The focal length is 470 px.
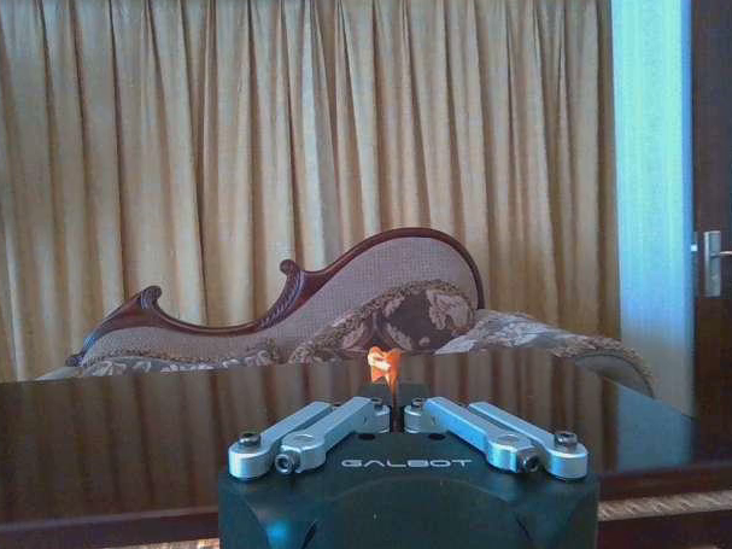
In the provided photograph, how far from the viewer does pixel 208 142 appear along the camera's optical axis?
2428mm

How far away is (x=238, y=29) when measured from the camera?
242.0cm

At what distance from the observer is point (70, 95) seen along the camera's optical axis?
7.705 feet

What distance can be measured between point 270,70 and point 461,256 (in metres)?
1.39

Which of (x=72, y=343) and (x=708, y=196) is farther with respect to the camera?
(x=72, y=343)

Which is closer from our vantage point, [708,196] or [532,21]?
[708,196]

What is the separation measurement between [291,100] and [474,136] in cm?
98.7

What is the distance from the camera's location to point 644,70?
1975mm

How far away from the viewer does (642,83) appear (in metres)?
1.99

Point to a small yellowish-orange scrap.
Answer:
(384, 363)

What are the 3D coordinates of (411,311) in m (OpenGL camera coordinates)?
(0.167, -0.136, -1.718)

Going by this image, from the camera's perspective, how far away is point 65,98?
2347 millimetres

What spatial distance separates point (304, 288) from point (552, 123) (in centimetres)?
168.3

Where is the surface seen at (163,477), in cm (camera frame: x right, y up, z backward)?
(-17.8, -17.8, -40.8)

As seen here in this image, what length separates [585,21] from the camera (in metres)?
2.60

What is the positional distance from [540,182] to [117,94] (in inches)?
88.48

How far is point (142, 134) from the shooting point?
94.58 inches
